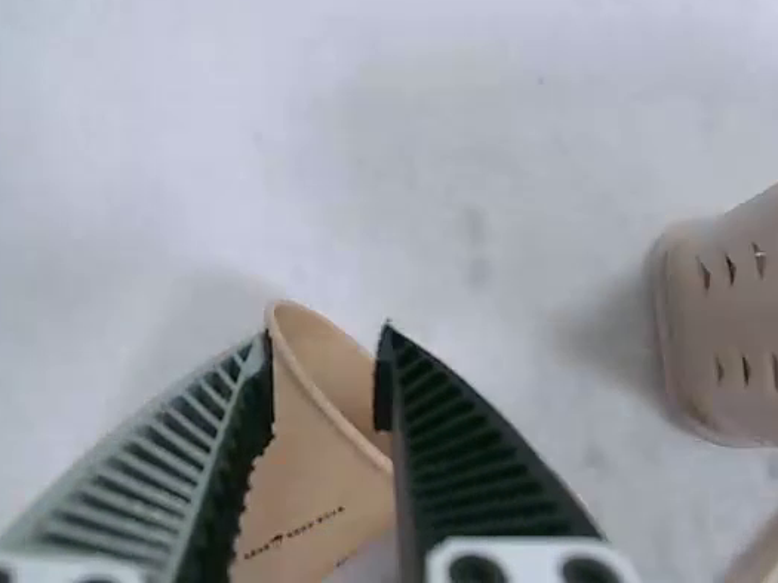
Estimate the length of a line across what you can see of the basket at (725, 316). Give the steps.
Real span ~ 7.0 cm
Edge pixels: (716, 217), (716, 441)
Span in the image = 441 - 217 = 224 px
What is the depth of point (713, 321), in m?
0.192
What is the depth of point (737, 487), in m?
0.216
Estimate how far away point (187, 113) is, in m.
0.258
